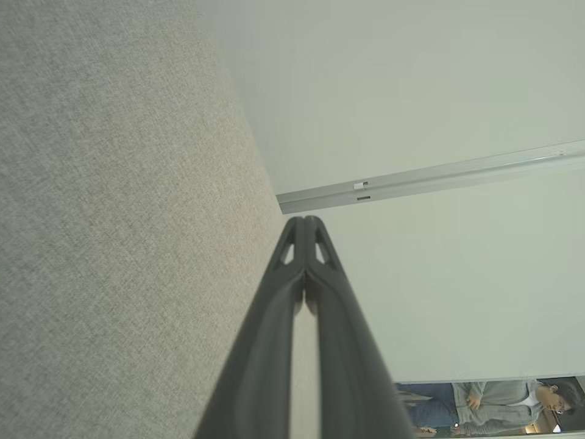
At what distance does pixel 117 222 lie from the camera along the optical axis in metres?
0.173

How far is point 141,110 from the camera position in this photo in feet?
0.667

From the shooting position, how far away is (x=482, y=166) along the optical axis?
682 millimetres

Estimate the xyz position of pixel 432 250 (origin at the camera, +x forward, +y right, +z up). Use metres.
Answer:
(0.859, 0.408, -0.090)

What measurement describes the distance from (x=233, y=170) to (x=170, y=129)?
10.2 centimetres

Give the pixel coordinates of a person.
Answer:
[504,402]

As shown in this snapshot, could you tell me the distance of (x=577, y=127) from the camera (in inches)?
23.30

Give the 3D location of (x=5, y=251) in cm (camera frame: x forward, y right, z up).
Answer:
(12.0, -11.9, -1.4)

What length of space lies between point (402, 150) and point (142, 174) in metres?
0.628

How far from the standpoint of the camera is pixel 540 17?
494 millimetres

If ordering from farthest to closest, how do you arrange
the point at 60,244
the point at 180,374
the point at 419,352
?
the point at 419,352, the point at 180,374, the point at 60,244

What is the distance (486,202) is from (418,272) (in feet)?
0.949

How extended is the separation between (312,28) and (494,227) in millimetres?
668

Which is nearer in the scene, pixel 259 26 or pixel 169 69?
pixel 169 69

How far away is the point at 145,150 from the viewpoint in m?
0.202

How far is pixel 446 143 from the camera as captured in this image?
66.5 cm

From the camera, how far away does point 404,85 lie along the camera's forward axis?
23.92 inches

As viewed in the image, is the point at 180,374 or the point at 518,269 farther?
the point at 518,269
